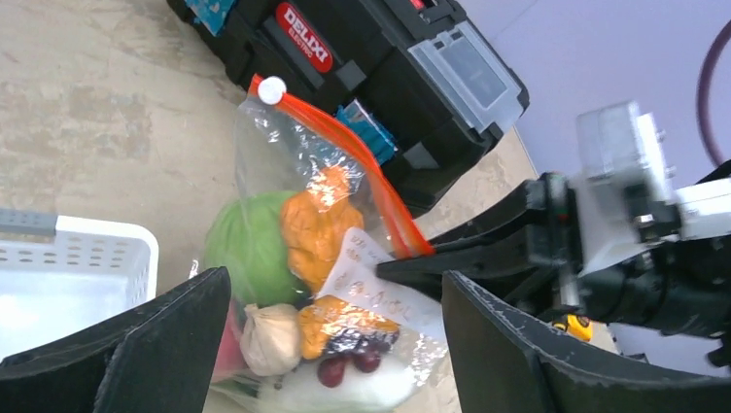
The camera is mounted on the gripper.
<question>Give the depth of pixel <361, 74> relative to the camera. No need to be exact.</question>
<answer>Around 40 cm</answer>
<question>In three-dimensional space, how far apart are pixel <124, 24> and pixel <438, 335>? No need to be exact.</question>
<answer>Around 47 cm</answer>
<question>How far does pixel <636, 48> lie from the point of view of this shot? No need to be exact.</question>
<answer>Around 77 cm</answer>
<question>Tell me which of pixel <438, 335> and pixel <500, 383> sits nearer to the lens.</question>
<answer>Pixel <500, 383></answer>
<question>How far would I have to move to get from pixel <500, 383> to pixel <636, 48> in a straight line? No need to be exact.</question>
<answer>Around 88 cm</answer>
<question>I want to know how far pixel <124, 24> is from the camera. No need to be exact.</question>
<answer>Around 47 cm</answer>
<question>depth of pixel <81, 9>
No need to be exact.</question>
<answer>Around 44 cm</answer>
